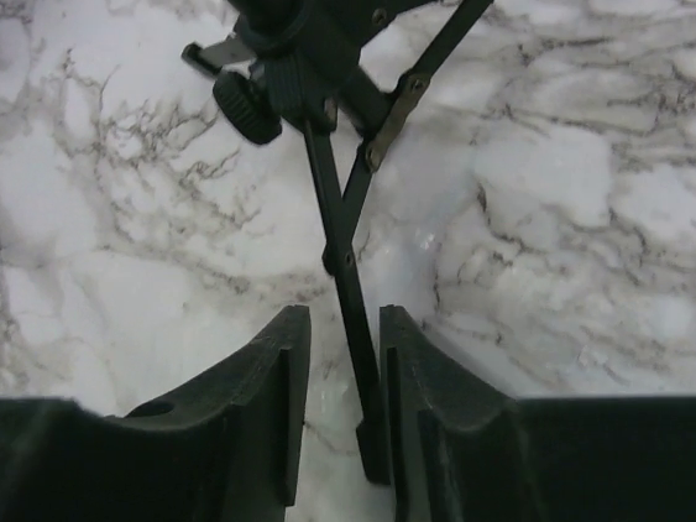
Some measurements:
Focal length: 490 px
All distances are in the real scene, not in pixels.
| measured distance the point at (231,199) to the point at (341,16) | 103 millimeters |
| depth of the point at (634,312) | 128 millimeters |
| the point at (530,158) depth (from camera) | 150 millimeters |
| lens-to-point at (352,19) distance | 125 millimeters |
